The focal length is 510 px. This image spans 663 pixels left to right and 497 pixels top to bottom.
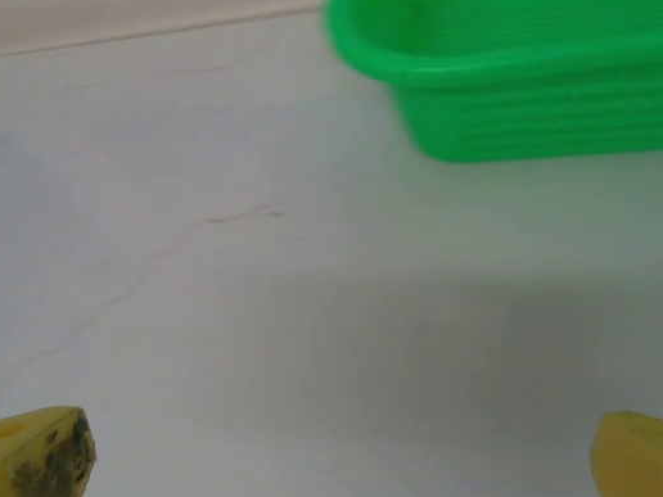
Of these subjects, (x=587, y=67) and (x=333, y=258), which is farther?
(x=333, y=258)

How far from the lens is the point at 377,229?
0.290 meters

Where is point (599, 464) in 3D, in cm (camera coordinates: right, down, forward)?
(5.0, 4.0, 9.2)

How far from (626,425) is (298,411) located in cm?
17.3

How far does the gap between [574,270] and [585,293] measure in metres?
0.014

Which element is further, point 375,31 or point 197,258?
point 197,258

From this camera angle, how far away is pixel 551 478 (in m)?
0.198

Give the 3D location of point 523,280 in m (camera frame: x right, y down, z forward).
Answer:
(0.096, 0.016, 0.250)

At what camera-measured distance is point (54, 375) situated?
281 mm

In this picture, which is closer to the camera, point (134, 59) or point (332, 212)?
point (332, 212)

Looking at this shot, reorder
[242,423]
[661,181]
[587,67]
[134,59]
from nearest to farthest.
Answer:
[587,67], [242,423], [661,181], [134,59]

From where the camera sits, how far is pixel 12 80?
50.1cm

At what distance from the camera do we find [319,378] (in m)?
0.245

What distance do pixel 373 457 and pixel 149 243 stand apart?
0.197 meters

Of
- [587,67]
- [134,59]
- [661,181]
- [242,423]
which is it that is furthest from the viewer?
[134,59]

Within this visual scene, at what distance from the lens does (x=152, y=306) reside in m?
0.295

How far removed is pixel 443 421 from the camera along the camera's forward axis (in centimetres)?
22.0

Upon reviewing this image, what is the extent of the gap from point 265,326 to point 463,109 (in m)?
0.152

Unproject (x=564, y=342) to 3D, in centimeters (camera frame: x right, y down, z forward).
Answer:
(10.6, 4.3, 22.8)

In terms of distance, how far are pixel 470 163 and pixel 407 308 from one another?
0.103 m

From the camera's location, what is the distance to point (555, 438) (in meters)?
0.206

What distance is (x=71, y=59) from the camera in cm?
49.6

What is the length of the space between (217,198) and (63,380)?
0.464 ft
